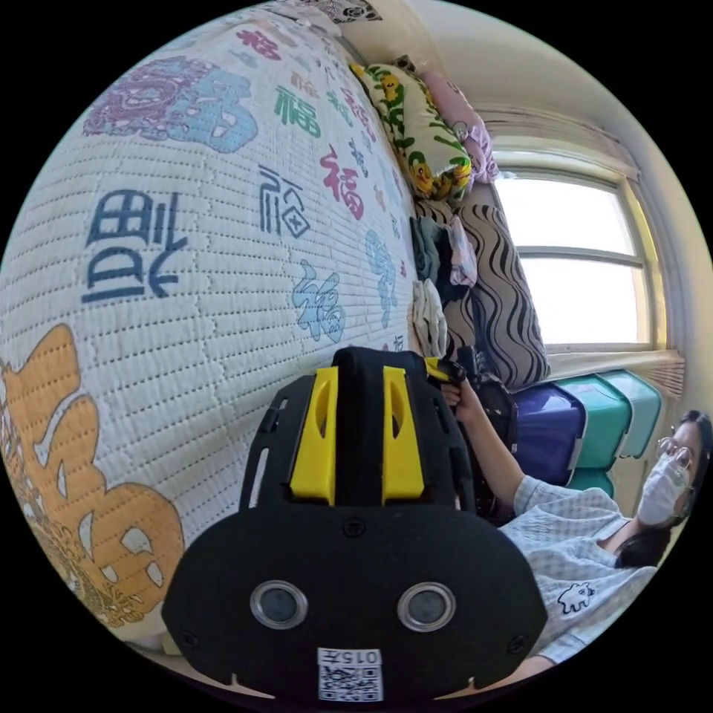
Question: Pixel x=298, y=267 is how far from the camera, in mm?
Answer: 173 millimetres

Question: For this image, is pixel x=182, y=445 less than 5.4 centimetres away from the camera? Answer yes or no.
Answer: no

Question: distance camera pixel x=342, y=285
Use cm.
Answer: 23.7 centimetres

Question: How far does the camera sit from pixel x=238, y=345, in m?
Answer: 0.125 metres

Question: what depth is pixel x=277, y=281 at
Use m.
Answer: 0.152 metres

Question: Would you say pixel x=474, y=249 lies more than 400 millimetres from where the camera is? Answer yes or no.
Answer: yes

